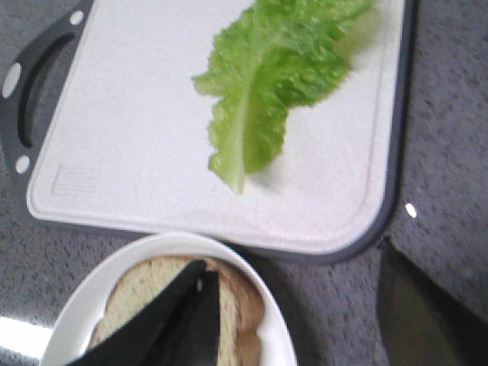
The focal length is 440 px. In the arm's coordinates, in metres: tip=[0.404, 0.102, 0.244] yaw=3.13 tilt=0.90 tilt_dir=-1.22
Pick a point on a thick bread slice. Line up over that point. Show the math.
Thick bread slice: at (139, 285)
Going straight down, the gripper lands at: (405, 336)
Gap right in the picture ~ -0.141 m
Gap up in the picture ~ 0.032 m
Picture right, in the arm's axes = (cos(yaw), sin(yaw)) = (cos(3.13), sin(3.13)) = (-1.000, 0.012)
Picture up, in the arm's axes = (-sin(yaw), cos(yaw)) = (-0.012, -1.000)
Move = gap right * picture right + gap up * picture up = -0.141 * (-1.000, 0.012) + 0.032 * (-0.012, -1.000) = (0.141, -0.034) m
New position = tip + move = (0.404, 0.102) + (0.141, -0.034) = (0.545, 0.068) m
Length of the move = sqrt(0.141**2 + (-0.034)**2) = 0.145 m
Lined up before moving (within 0.02 m)? 0.145 >= 0.02, so no
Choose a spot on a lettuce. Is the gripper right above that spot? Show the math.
Lettuce: at (274, 62)
Going straight down, the gripper lands at: (405, 336)
Gap right in the picture ~ -0.055 m
Gap up in the picture ~ 0.167 m
Picture right, in the arm's axes = (cos(yaw), sin(yaw)) = (cos(3.13), sin(3.13)) = (-1.000, 0.012)
Picture up, in the arm's axes = (-sin(yaw), cos(yaw)) = (-0.012, -1.000)
Move = gap right * picture right + gap up * picture up = -0.055 * (-1.000, 0.012) + 0.167 * (-0.012, -1.000) = (0.053, -0.168) m
New position = tip + move = (0.404, 0.102) + (0.053, -0.168) = (0.457, -0.066) m
Length of the move = sqrt(0.053**2 + (-0.168)**2) = 0.176 m
Lined up (within 0.02 m)? 0.176 >= 0.02, so no
